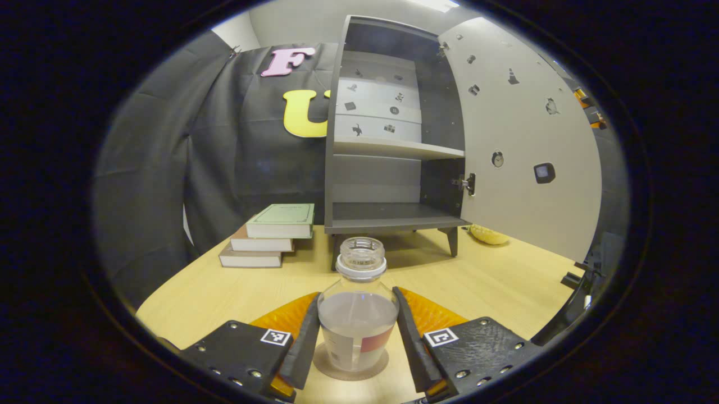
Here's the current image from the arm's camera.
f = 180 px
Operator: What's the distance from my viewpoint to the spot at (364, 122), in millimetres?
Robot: 672 millimetres.
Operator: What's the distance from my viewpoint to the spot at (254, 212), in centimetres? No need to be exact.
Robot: 82 centimetres.
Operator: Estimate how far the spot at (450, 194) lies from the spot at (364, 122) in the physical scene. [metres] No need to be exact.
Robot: 0.47 metres.
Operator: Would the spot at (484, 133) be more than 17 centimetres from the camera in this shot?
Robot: Yes.
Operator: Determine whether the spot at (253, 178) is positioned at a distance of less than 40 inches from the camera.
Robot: Yes.
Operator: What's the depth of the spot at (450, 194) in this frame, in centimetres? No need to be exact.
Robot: 54 centimetres.
